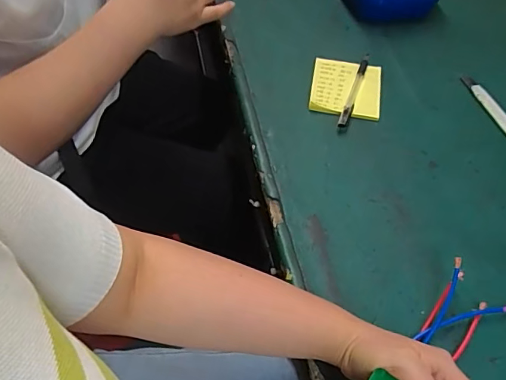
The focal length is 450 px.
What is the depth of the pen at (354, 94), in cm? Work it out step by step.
Opposite edges: (367, 59), (339, 131)
Physical span across the line of sight ≈ 10.8 cm
Span in the image = √((367 - 339)² + (131 - 59)²) = 77 px
Distance from the camera = focal length · physical span / span in the image = 450 · 10.8 / 77 = 63.1 cm
